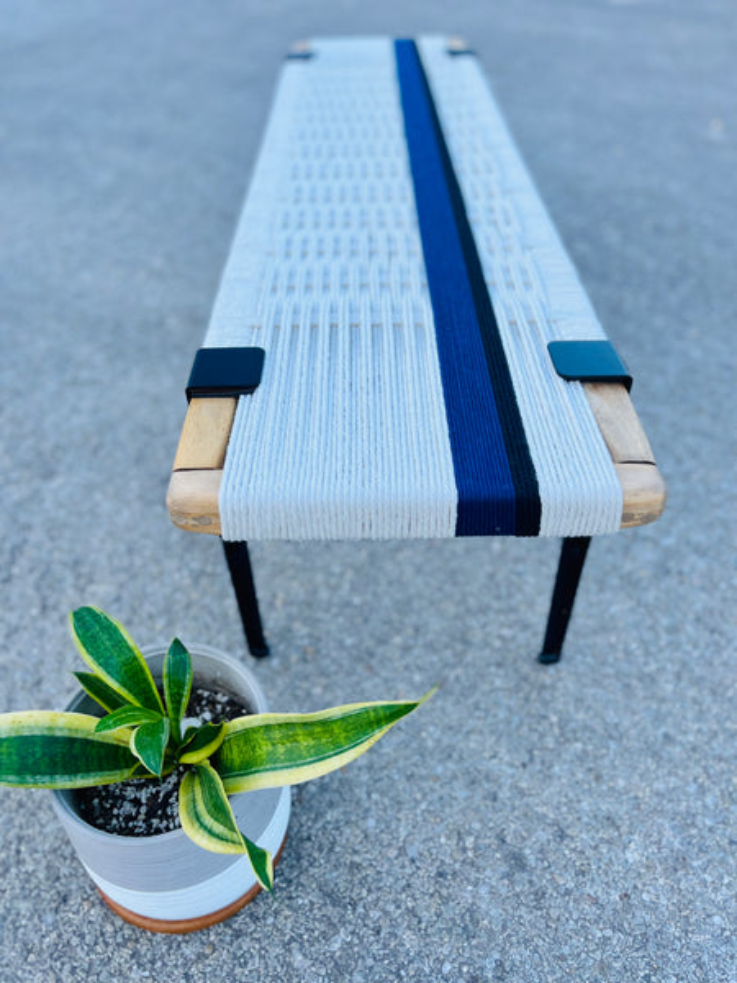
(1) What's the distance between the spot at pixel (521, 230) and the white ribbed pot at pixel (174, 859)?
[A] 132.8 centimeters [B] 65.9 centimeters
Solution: [B] 65.9 centimeters
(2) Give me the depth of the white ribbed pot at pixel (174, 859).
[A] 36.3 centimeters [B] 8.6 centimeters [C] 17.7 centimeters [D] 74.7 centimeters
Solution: [D] 74.7 centimeters
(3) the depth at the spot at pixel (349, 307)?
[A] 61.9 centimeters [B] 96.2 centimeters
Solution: [B] 96.2 centimeters
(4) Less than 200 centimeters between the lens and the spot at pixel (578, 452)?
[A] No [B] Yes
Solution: [B] Yes
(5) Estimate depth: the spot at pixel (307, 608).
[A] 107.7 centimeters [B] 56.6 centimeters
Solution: [A] 107.7 centimeters
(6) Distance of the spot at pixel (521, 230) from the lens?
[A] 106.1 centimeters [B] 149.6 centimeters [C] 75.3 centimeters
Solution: [A] 106.1 centimeters
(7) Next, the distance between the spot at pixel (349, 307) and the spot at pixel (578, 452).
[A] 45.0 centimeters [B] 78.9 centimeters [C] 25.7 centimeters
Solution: [C] 25.7 centimeters
